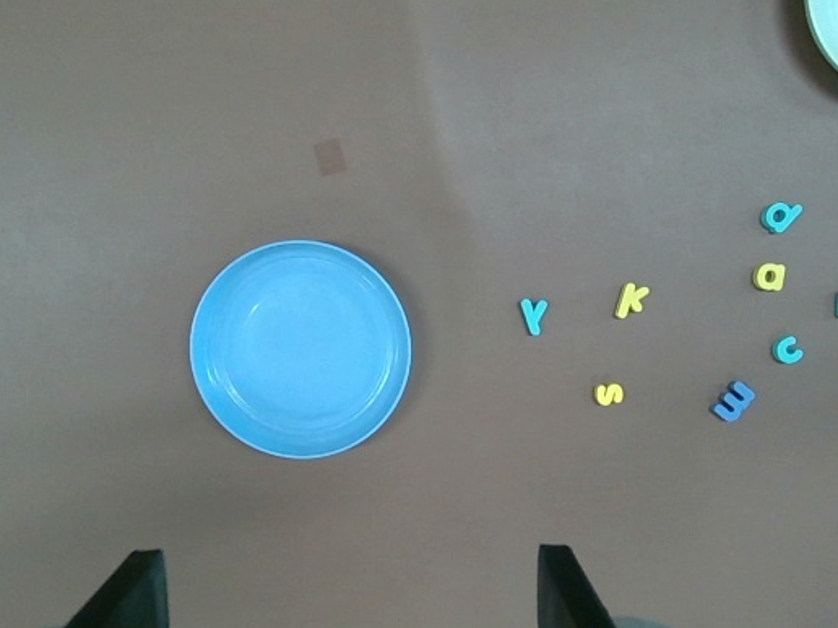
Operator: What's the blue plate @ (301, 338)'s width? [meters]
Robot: approx. 0.196 m
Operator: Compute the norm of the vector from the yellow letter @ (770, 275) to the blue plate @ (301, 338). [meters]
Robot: approx. 0.438 m
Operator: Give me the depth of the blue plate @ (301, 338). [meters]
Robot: approx. 0.579 m
